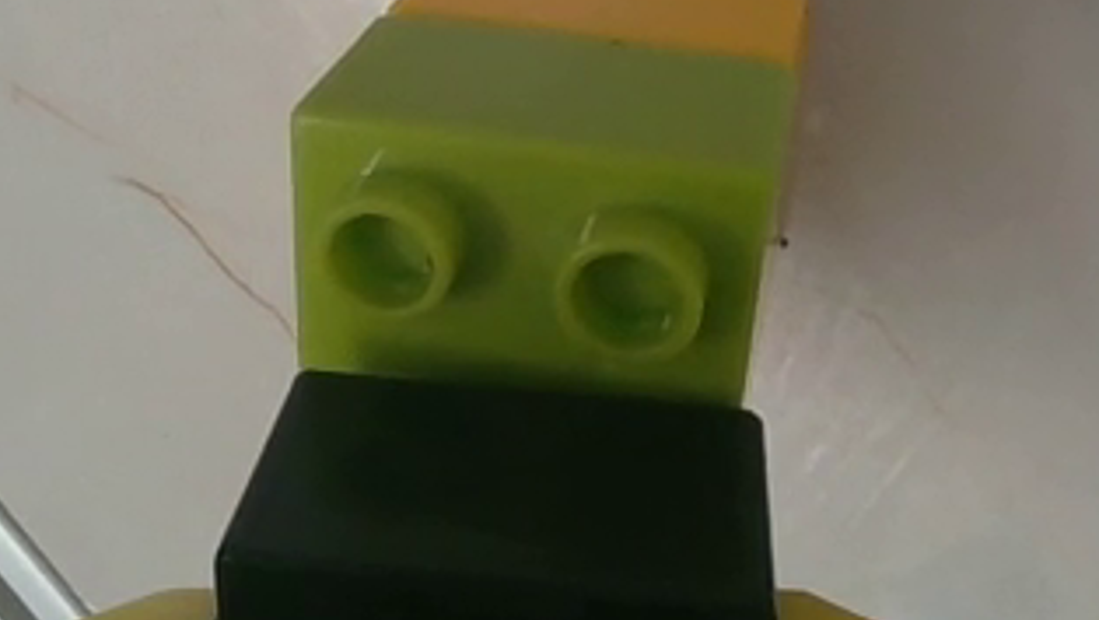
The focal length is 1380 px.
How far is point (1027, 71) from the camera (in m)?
0.153
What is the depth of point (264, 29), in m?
0.178
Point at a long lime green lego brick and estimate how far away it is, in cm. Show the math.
Pixel: (530, 204)
Edges: (296, 186), (771, 225)
Span in the image = sqrt((771 - 296)^2 + (225 - 186)^2) = 477 px
Physical span ≈ 3.2 cm
Depth = focal length * physical span / span in the image = 1380 * 3.2 / 477 = 9.3 cm
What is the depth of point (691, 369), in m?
0.093
